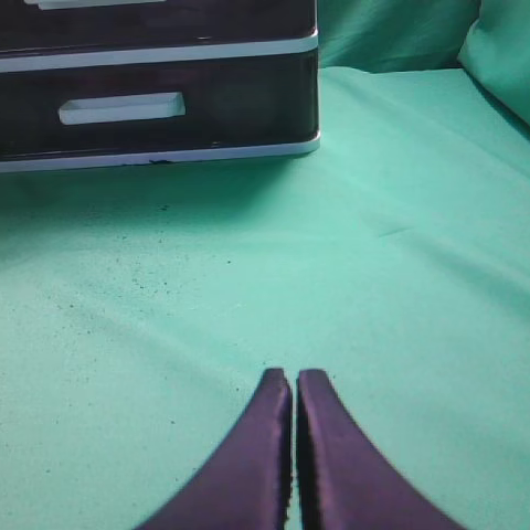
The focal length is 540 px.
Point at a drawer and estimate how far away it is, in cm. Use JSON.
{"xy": [220, 104], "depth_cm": 47.1}
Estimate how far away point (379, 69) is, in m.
0.671
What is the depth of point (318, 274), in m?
0.353
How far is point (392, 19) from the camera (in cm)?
63.7
